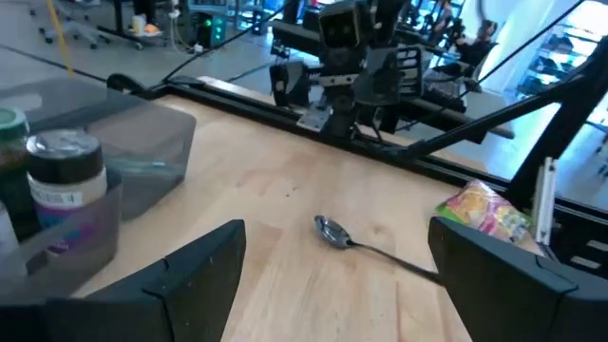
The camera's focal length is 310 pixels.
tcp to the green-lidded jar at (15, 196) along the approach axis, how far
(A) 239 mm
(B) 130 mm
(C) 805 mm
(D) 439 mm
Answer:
B
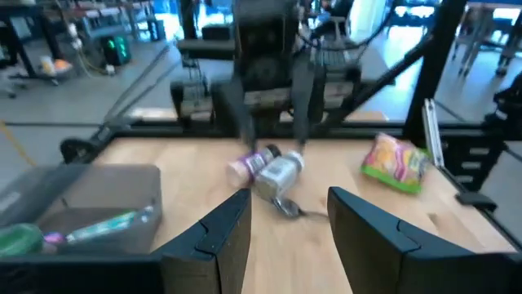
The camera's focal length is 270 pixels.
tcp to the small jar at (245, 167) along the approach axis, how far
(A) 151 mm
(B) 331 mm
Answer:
B
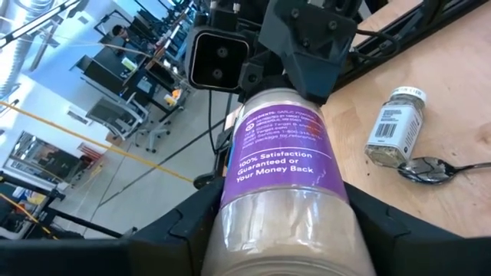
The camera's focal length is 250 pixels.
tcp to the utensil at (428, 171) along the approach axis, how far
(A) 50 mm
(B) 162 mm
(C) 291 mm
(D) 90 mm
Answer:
B
